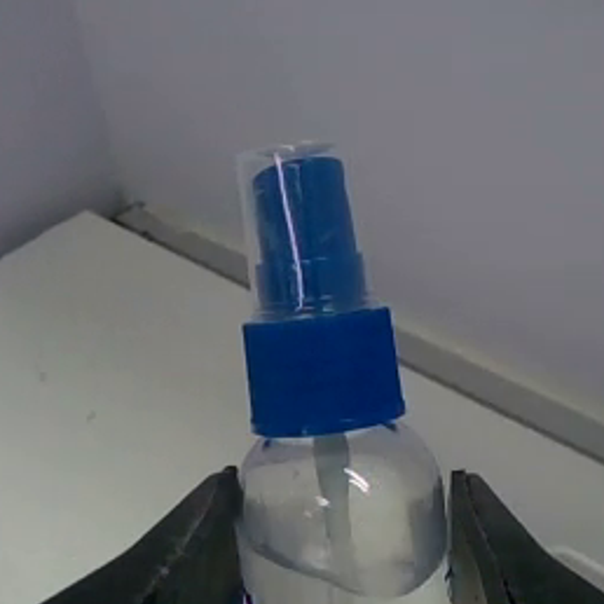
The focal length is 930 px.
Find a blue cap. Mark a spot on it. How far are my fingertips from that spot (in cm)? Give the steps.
Where the fingertips would meet: at (349, 498), depth ~ 14.9 cm
Blue cap: at (321, 354), depth ~ 12.7 cm
Ahead = object depth - fingertip depth = 12.7 - 14.9 = -2.2 cm
Right of the fingertips ~ -0.3 cm
Down from the fingertips ~ -2.3 cm
Straight-line distance = sqrt(ahead**2 + right**2 + down**2) = sqrt((-2.2)**2 + (-0.3)**2 + (-2.3)**2) = 3.2 cm
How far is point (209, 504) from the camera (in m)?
0.129
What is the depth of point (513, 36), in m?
0.432
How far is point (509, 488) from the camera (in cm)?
47.9
